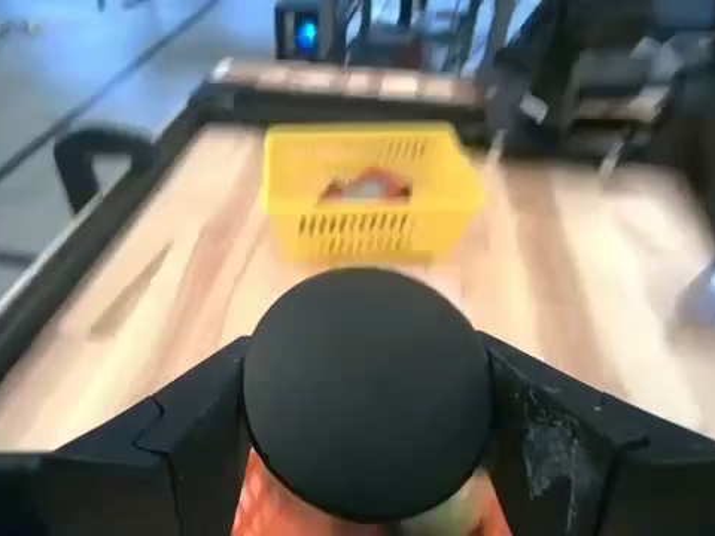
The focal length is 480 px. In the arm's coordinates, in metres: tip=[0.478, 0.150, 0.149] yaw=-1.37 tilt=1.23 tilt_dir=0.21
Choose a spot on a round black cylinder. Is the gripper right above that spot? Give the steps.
Round black cylinder: pixel (365, 390)
Spot straight below the gripper: (364, 356)
Offset right in the picture ≈ -0.002 m
Offset up in the picture ≈ -0.019 m
Picture right, in the arm's axes = (cos(yaw), sin(yaw)) = (cos(-1.37), sin(-1.37)) = (0.199, -0.980)
Picture up, in the arm's axes = (-sin(yaw), cos(yaw)) = (0.980, 0.199)
Move = offset right × picture right + offset up × picture up = -0.002 × (0.199, -0.980) + (-0.019) × (0.980, 0.199) = (-0.019, -0.002) m
Goal = tip + move = (0.478, 0.150) + (-0.019, -0.002) = (0.459, 0.148) m
Length of the move = √((-0.019)² + (-0.002)²) = 0.019 m
Lined up (within 0.02 m)? 0.019 < 0.02, so yes
